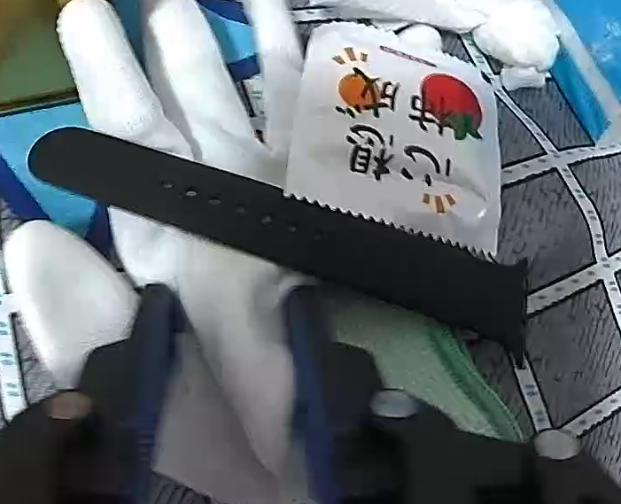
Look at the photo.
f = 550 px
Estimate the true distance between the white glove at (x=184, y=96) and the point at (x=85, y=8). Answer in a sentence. From the white glove at (x=184, y=96) to the point at (x=85, y=8) it is 3.6 centimetres.
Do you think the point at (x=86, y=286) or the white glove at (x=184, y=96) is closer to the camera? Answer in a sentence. From the camera's viewpoint, the closer of the point at (x=86, y=286) and the white glove at (x=184, y=96) is the point at (x=86, y=286).
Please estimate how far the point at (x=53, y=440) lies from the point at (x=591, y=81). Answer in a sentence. The Euclidean distance from the point at (x=53, y=440) to the point at (x=591, y=81) measures 18.6 centimetres.
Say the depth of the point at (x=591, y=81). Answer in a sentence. In this image, the depth of the point at (x=591, y=81) is roughly 16.6 centimetres.
